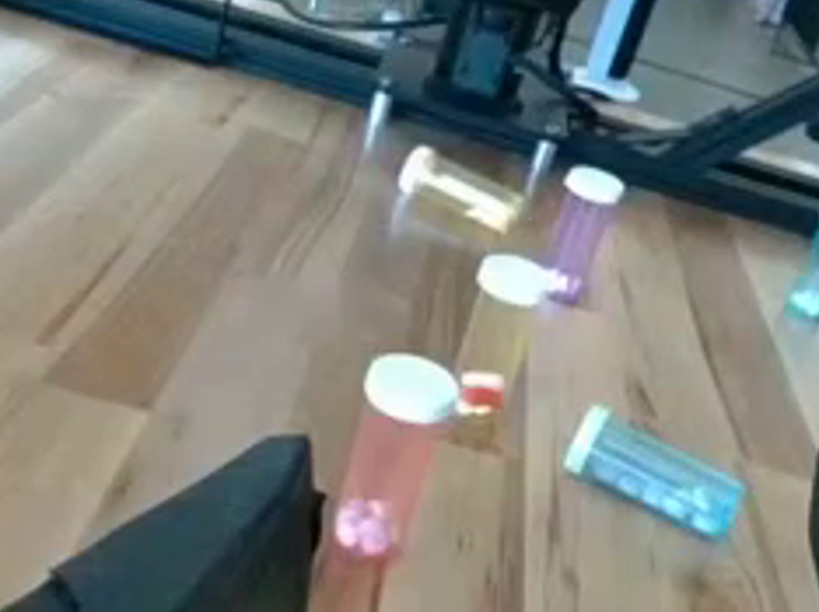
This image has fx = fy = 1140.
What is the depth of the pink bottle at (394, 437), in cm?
35.8
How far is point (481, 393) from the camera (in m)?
0.434
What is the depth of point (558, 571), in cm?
36.7
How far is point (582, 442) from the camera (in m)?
0.416
